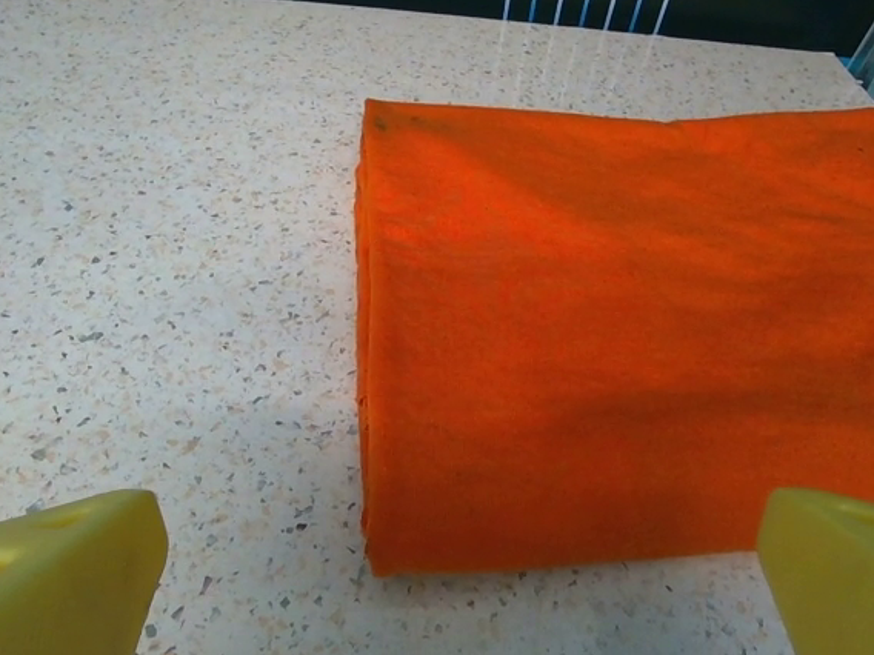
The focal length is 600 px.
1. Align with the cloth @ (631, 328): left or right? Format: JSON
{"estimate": "right"}
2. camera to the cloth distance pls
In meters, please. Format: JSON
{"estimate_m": 0.214}
